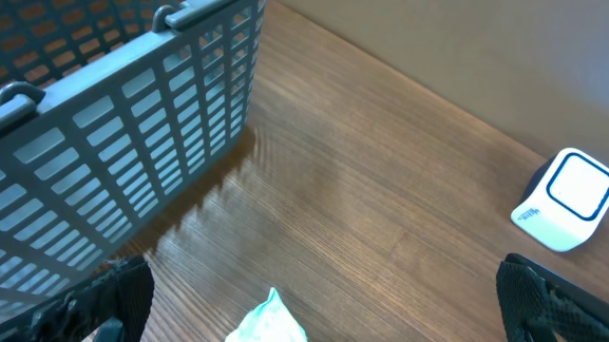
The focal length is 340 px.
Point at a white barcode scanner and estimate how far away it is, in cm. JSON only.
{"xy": [573, 187], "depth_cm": 47.5}
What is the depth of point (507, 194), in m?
0.543
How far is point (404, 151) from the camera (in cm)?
55.5
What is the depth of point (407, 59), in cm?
63.7
